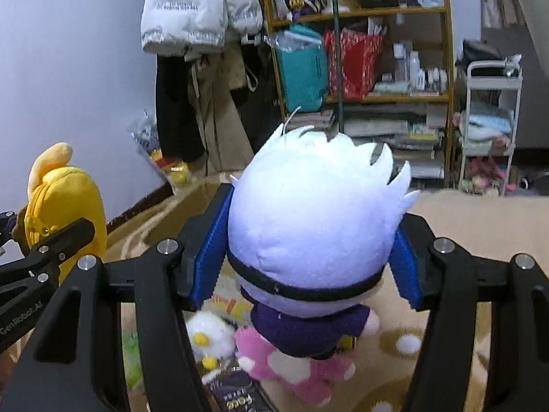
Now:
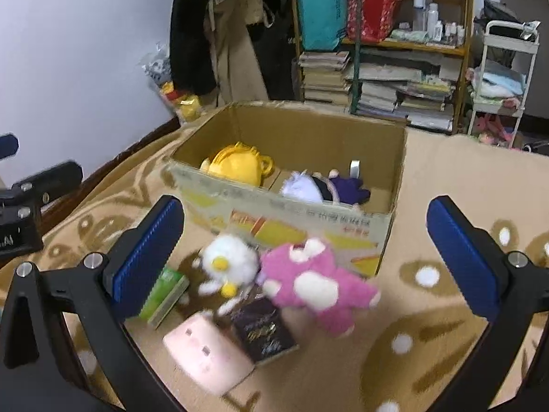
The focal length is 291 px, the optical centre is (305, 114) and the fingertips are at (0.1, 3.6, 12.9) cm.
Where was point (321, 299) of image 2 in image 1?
[296, 372]
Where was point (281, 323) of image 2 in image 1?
[258, 393]
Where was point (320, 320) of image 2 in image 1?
[296, 391]
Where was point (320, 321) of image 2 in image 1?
[296, 393]
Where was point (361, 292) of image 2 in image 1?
[335, 365]
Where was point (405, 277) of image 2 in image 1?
[384, 347]
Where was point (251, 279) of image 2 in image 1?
[230, 353]
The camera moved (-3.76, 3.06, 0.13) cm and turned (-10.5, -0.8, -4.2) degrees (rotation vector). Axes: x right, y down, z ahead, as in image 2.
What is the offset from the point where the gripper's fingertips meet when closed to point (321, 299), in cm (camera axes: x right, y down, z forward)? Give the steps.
Same point in image 1: (296, 372)
Lens distortion: too large to triangulate
Estimated depth ≈ 22.9 cm
Right of the camera ≈ 1.5 cm
Down from the camera ≈ 17.0 cm
Offset = (right, down, depth) - fingertips = (1.5, 17.0, 22.9) - (0.1, 3.6, 12.9) = (1.4, 13.4, 10.0) cm
Between the fingers? no
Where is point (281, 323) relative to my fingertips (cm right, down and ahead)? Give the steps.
Same point in image 1: (258, 393)
Lens distortion: too large to triangulate
Estimated depth ≈ 22.1 cm
Right of the camera ≈ -2.3 cm
Down from the camera ≈ 19.6 cm
Offset = (right, down, depth) - fingertips = (-2.3, 19.6, 22.1) - (0.1, 3.6, 12.9) = (-2.4, 16.0, 9.2) cm
Between the fingers? no
